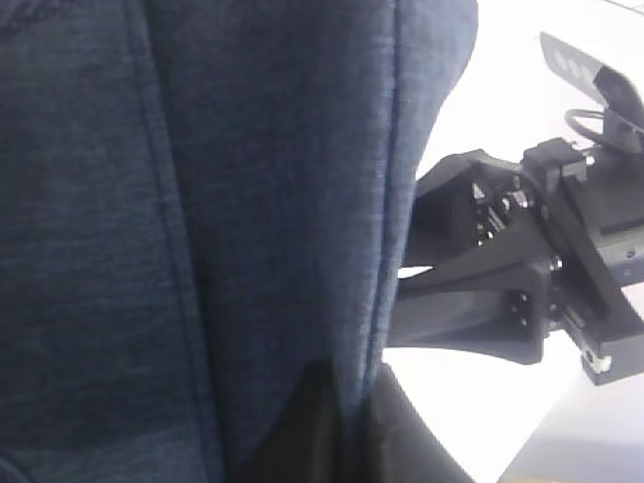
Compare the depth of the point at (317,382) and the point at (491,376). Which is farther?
the point at (491,376)
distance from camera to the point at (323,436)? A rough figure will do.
about 9 cm
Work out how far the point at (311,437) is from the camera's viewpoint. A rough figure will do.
about 9 cm
